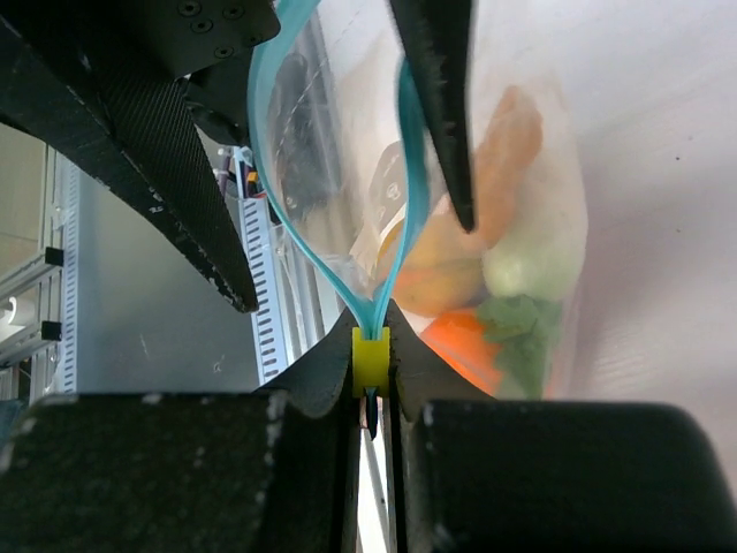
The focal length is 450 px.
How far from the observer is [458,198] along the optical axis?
0.427ft

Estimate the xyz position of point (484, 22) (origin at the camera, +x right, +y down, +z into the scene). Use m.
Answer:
(0.106, -0.245, 0.426)

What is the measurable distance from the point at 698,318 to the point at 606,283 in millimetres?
60

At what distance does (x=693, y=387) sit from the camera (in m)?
0.291

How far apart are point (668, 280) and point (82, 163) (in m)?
0.344

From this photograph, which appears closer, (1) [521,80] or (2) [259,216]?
(1) [521,80]

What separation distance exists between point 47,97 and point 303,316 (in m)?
0.372

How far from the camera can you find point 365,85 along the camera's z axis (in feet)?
1.573

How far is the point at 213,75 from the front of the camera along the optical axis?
0.383 m

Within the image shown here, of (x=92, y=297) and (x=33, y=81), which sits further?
(x=92, y=297)

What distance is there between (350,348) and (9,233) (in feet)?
4.628

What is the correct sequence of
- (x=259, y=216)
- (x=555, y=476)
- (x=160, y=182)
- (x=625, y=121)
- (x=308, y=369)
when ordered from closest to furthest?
1. (x=555, y=476)
2. (x=308, y=369)
3. (x=160, y=182)
4. (x=625, y=121)
5. (x=259, y=216)

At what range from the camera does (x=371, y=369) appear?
0.313 feet

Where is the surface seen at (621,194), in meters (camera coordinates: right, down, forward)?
(0.187, -0.064, 0.337)

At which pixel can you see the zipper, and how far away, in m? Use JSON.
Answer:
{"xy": [415, 173], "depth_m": 0.124}

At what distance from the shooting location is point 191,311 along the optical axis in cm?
54.5

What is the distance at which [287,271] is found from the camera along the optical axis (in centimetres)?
48.2

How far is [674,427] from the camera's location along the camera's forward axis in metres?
0.034
